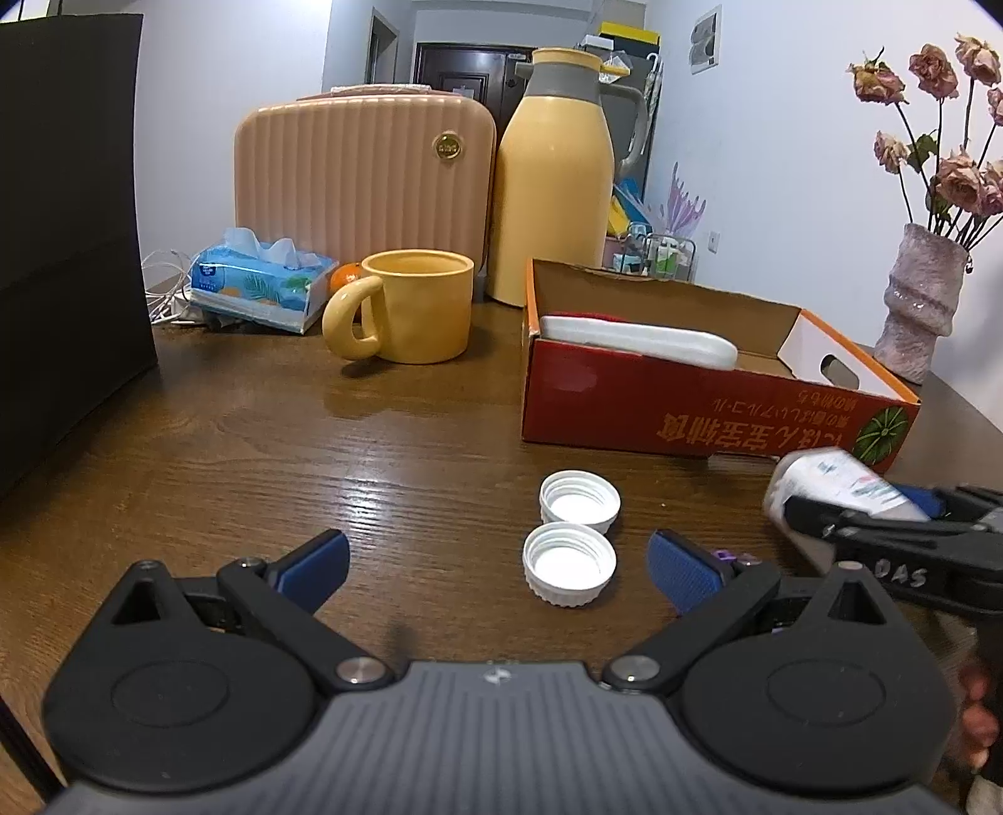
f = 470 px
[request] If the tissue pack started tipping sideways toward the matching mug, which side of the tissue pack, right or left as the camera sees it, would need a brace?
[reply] right
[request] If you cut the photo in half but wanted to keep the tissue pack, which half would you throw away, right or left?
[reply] right
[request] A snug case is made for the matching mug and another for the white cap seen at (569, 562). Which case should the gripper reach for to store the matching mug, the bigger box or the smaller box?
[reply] the bigger box
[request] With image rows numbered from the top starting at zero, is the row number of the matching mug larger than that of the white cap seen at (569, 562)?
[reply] no
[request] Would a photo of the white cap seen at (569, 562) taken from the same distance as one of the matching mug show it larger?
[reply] no
